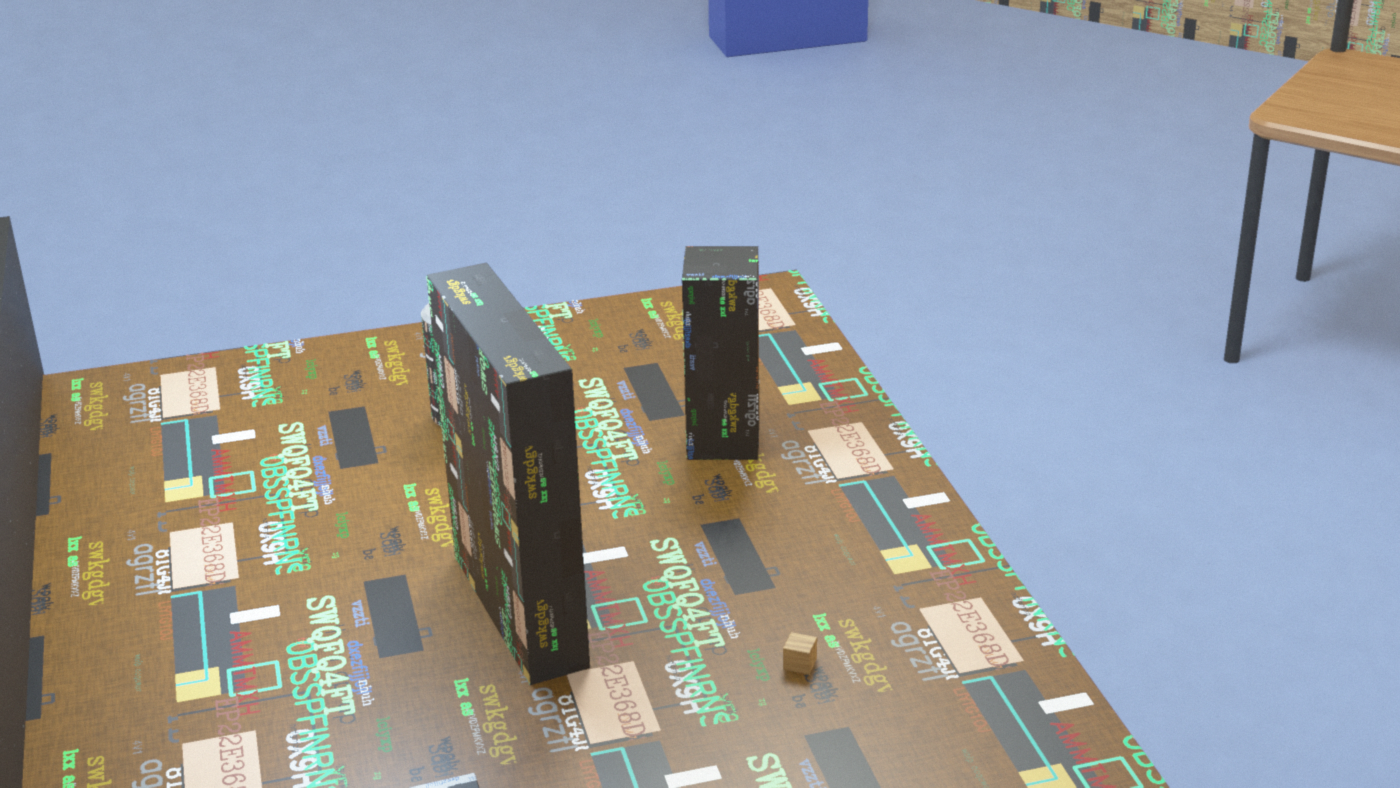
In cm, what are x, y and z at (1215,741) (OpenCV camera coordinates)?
(68.0, 45.9, 253.4)

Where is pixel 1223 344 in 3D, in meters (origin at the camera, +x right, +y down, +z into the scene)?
(0.946, -0.089, 3.471)

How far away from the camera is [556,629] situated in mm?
1528

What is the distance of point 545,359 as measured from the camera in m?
1.434

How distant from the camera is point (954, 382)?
3.371m

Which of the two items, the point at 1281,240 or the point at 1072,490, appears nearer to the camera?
the point at 1072,490

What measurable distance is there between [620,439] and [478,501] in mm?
323

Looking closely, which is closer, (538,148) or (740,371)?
(740,371)

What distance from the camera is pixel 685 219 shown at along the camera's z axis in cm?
397.9

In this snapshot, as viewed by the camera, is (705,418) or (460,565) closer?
(460,565)

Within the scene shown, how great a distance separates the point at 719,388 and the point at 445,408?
29.9 cm

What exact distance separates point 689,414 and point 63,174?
9.362 feet

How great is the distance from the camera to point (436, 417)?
1890mm

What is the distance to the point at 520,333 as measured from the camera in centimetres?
147.0

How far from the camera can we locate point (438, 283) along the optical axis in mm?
1547

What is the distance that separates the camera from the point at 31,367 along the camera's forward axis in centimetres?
191.5

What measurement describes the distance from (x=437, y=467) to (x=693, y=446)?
0.245 metres
